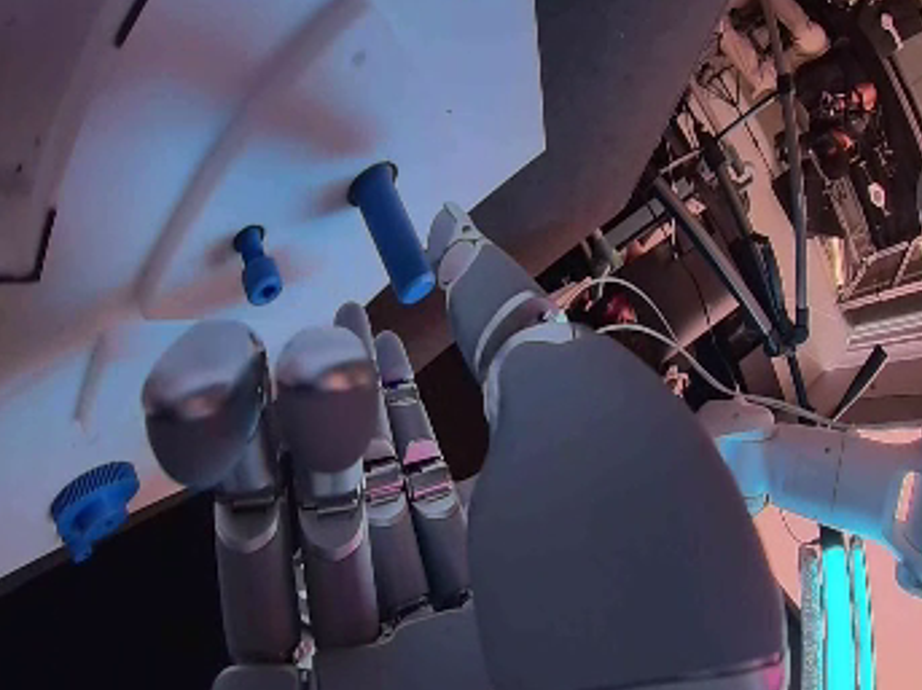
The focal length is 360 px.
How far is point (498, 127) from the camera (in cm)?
16.4
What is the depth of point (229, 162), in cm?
7.8
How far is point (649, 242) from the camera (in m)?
1.360
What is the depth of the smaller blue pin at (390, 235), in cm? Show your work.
True size: about 4.6 cm
Edge pixels: (367, 170), (415, 301)
Apparent size = sqrt((415 - 367)^2 + (301 - 170)^2) = 140 px
Distance = focal length * true size / apparent size = 360 * 4.6 / 140 = 11.8 cm
